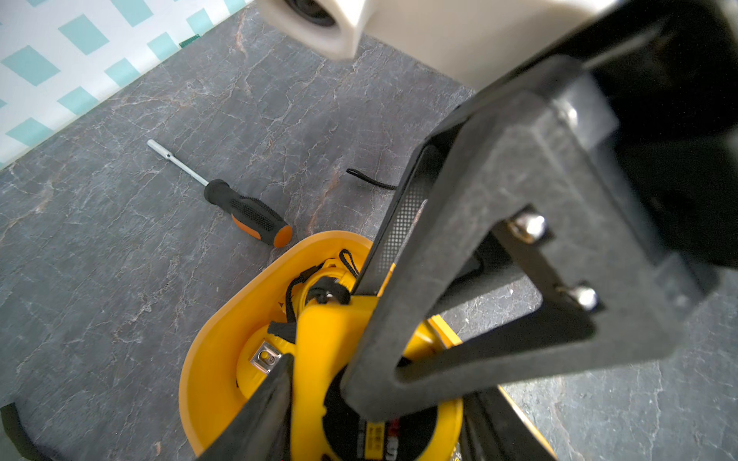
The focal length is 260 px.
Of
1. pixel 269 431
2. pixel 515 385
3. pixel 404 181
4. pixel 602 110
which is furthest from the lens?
pixel 515 385

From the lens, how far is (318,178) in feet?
0.934

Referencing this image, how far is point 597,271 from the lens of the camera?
5.4 centimetres

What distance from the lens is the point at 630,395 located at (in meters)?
0.224

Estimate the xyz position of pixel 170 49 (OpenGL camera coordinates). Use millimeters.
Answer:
(-283, 227, -359)

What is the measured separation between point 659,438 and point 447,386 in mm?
293

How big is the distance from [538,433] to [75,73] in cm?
59.4

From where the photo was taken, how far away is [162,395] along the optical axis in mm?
220

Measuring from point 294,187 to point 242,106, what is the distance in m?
0.124

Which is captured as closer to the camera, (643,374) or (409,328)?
(409,328)

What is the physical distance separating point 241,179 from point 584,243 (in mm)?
301

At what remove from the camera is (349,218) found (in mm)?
271

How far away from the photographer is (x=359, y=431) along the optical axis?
7.4cm

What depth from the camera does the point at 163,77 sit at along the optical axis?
0.323 meters

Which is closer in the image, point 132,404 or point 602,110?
point 602,110

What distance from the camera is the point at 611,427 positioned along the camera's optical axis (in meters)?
0.217

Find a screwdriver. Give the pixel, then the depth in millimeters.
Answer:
(243,209), 241 millimeters

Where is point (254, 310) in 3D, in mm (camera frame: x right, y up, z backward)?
(-93, -64, -202)
